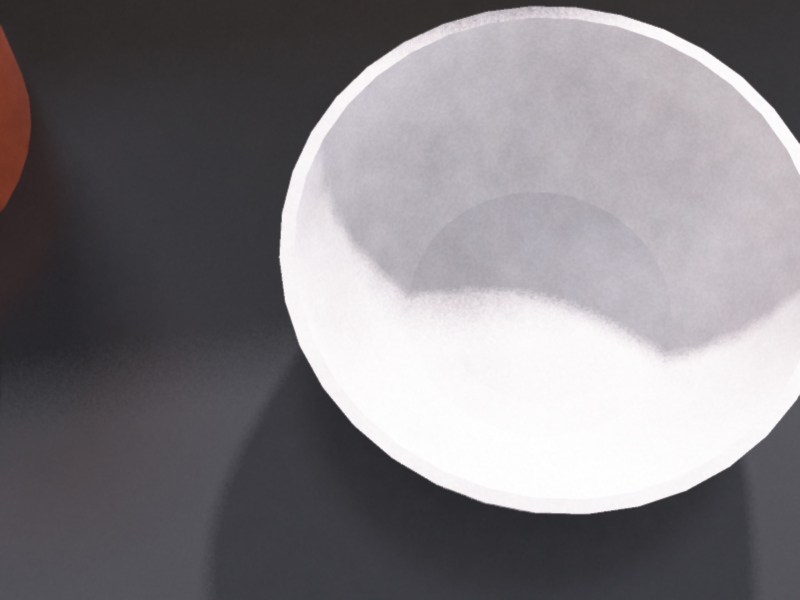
(1) Length of the straight line joining the bowl at pixel (x=550, y=259) and pixel (x=238, y=350)?
A: 0.243 m
B: 0.077 m
C: 0.433 m
D: 0.137 m
Solution: B
(2) Need depth of the bowl at pixel (x=550, y=259) from the camera.
A: 0.170 m
B: 0.357 m
C: 0.751 m
Solution: B
(3) What distance is pixel (x=753, y=118) from the camera at?
A: 0.229 m
B: 0.330 m
Solution: B
(4) From the camera, how far is pixel (x=238, y=350)?
A: 0.084 m
B: 0.352 m
C: 0.173 m
Solution: B
